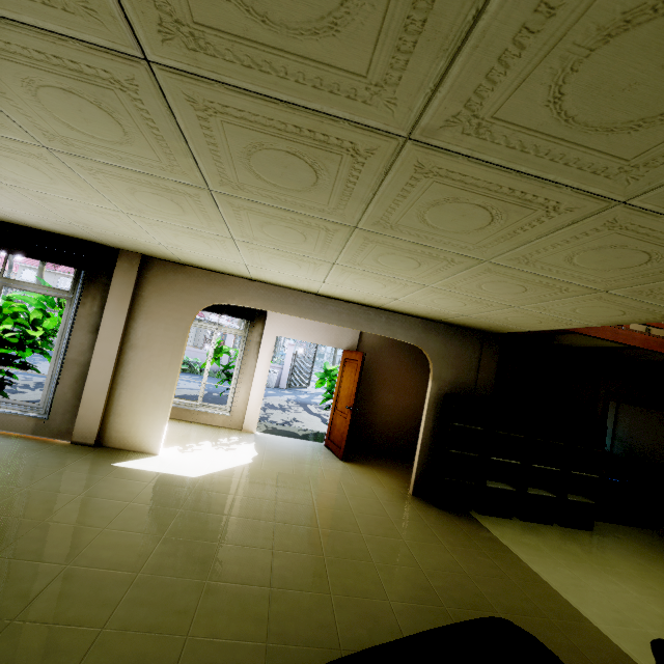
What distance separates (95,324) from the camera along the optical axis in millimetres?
4754

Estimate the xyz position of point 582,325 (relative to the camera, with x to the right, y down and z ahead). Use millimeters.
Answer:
(2832, -76, 3752)

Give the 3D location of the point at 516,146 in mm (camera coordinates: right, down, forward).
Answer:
(696, -700, 1255)

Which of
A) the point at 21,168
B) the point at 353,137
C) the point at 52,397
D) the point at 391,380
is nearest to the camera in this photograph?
the point at 353,137

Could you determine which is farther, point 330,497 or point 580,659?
point 330,497

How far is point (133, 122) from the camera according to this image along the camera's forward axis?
161 cm

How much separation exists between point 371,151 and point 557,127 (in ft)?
2.24

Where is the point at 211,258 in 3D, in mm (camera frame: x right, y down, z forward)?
(-1542, -933, 4234)

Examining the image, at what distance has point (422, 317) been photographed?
5406mm

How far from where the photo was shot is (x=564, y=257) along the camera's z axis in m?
2.12

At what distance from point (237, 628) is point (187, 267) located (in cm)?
431

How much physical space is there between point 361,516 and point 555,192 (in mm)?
4057

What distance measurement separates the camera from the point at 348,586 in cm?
284

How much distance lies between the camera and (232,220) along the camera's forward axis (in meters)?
2.67

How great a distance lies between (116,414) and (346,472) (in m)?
3.66

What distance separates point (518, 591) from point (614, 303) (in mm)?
2887

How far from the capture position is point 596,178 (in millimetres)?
1341

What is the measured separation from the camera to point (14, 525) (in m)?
2.75

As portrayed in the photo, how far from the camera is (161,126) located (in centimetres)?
159

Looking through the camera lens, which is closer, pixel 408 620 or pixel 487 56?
pixel 487 56

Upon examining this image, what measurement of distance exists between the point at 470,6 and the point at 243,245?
2.79 meters

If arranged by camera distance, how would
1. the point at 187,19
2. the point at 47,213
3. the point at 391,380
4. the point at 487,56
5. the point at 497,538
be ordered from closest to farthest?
1. the point at 487,56
2. the point at 187,19
3. the point at 47,213
4. the point at 497,538
5. the point at 391,380

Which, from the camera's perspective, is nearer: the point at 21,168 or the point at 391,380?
the point at 21,168
